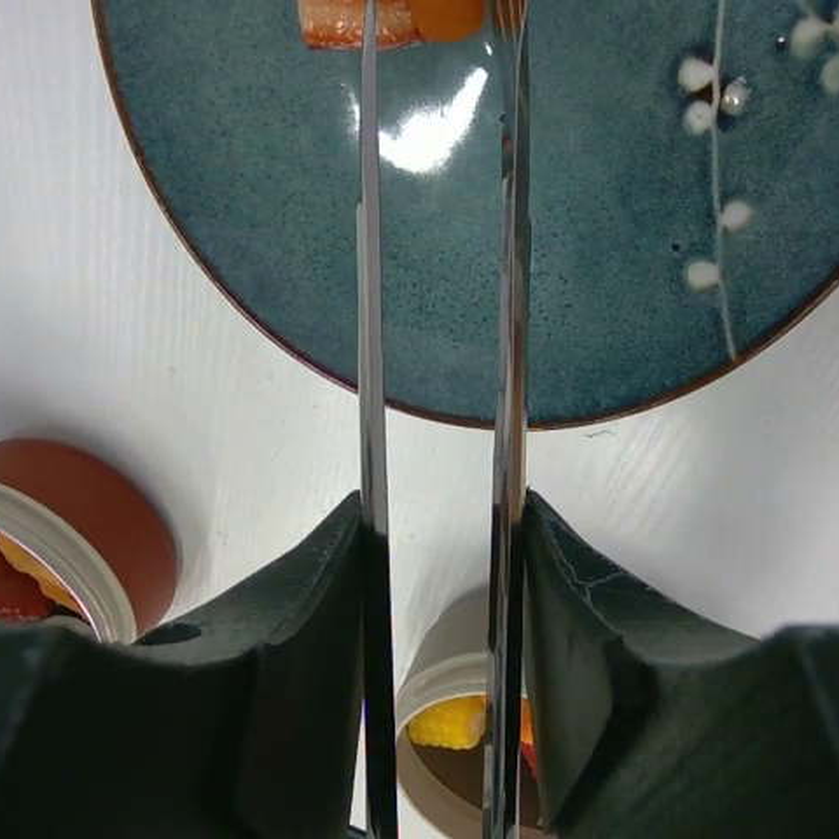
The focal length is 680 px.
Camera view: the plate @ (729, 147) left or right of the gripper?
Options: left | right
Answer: right
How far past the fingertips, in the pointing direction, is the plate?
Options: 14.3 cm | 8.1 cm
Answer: 8.1 cm
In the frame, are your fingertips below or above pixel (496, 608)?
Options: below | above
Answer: above
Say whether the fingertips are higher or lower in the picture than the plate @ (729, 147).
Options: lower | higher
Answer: lower
